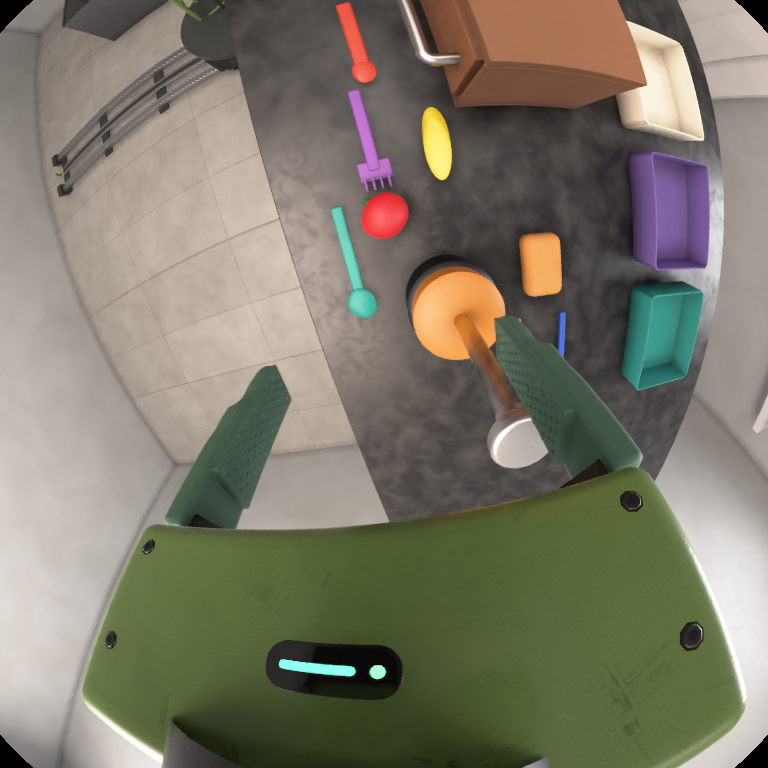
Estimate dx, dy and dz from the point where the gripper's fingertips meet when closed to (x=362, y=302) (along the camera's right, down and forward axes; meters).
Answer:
(-0.030, -0.102, 0.276)

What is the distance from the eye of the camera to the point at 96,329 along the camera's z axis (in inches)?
54.71

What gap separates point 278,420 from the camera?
0.457 ft

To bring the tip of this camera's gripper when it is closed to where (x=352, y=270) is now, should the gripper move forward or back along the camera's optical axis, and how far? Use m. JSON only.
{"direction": "forward", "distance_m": 0.257}

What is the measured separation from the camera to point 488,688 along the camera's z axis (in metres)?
0.022

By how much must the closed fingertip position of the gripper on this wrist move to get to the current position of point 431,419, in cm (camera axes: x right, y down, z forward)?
(8.3, 7.3, 39.9)

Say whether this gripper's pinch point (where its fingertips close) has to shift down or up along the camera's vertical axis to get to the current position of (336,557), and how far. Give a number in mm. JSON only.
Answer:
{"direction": "down", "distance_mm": 38}

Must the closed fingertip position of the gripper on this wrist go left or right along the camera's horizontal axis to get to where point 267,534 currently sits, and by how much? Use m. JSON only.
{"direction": "left", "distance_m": 0.022}

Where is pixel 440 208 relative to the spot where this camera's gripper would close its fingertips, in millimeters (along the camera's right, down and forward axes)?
(73, -217, 213)

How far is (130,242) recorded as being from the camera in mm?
1133

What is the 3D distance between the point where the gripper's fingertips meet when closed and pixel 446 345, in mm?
229

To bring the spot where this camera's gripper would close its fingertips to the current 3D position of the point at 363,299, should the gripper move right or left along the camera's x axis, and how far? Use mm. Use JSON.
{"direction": "left", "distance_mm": 29}

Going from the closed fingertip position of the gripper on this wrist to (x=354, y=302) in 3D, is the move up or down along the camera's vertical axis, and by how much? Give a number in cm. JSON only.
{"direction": "up", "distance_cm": 10.2}

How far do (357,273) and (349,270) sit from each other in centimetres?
1.2

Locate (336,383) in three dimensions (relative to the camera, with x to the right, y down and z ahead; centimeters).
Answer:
(-7.7, -0.1, 50.8)

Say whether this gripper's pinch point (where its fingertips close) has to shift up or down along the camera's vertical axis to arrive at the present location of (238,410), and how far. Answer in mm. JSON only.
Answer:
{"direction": "down", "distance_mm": 21}

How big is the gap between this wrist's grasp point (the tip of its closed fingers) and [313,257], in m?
0.315

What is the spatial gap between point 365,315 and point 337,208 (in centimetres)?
15.4

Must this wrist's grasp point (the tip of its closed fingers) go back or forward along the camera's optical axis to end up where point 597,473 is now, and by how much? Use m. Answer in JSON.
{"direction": "back", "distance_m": 0.087}
